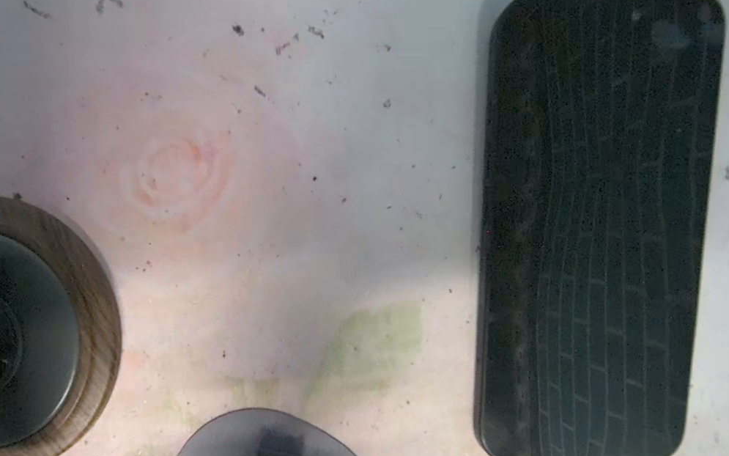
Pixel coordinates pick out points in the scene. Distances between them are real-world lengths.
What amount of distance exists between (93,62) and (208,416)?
0.12 meters

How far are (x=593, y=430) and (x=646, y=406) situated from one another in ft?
0.07

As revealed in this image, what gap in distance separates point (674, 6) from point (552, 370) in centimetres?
11.6

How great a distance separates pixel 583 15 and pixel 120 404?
0.20m

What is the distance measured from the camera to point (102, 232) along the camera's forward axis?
0.17 m

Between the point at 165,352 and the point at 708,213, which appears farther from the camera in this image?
the point at 708,213

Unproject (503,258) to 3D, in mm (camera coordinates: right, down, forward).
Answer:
(46, 12, 184)

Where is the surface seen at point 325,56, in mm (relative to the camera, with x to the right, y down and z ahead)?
(-15, -54, 182)

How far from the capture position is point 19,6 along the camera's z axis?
0.541 ft

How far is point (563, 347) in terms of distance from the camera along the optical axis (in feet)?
0.61

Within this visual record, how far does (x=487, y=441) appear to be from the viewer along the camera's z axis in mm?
179

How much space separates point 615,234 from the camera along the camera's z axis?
0.624 feet

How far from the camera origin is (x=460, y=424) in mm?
184

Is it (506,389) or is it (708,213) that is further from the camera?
(708,213)

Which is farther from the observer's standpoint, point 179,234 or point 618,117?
point 618,117

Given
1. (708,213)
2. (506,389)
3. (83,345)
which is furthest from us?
(708,213)

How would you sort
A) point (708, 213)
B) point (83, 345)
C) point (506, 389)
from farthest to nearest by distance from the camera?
point (708, 213)
point (506, 389)
point (83, 345)

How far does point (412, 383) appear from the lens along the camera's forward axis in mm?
182

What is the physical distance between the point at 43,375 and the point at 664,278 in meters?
0.22

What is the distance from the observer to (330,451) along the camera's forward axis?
6.87 inches

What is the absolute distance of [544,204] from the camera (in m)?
0.19

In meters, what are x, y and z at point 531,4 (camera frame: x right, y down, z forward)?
(0.051, -0.065, 0.187)

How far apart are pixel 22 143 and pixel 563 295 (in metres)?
0.20
